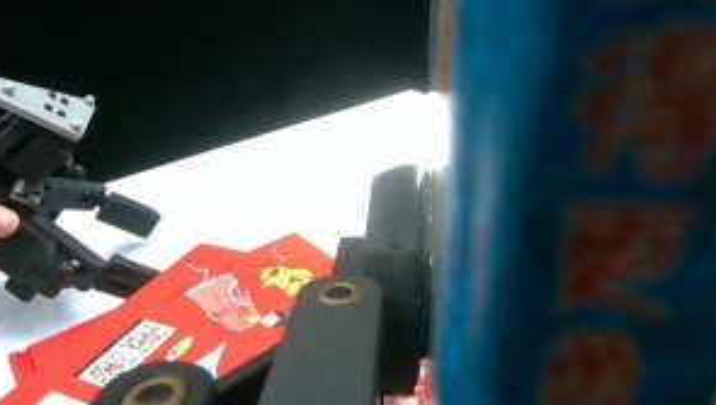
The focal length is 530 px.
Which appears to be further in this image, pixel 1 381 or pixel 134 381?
pixel 1 381

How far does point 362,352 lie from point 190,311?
25.1cm

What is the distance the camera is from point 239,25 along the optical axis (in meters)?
1.190

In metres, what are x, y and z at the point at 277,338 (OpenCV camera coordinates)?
(-0.039, 0.067, 0.270)

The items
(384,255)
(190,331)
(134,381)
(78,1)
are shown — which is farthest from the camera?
(78,1)

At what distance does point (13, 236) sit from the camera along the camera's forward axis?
1.011ft

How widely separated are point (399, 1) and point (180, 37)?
61.5cm

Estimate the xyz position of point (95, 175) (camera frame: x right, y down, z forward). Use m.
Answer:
(-0.534, -0.057, 1.124)

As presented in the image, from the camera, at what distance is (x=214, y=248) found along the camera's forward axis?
1.146 feet

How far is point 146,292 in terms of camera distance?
0.312 m

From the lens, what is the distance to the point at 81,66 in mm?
1039

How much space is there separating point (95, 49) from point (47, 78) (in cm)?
10.1

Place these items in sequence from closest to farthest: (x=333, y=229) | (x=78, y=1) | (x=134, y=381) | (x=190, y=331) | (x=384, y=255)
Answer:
(x=134, y=381) → (x=384, y=255) → (x=190, y=331) → (x=333, y=229) → (x=78, y=1)

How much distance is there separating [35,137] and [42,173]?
2.5cm

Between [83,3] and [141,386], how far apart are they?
3.694 ft

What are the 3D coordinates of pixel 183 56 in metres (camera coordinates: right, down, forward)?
(-0.371, -0.313, 1.145)

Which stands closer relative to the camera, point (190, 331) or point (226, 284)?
point (190, 331)

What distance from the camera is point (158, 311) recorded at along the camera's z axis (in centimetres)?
29.7

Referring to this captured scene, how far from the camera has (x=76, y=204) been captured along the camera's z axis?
38.9 centimetres

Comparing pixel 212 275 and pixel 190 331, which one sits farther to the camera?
pixel 212 275

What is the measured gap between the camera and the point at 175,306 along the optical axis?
0.979 feet

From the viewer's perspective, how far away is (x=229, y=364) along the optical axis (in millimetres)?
258

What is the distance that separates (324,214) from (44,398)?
23.7 cm
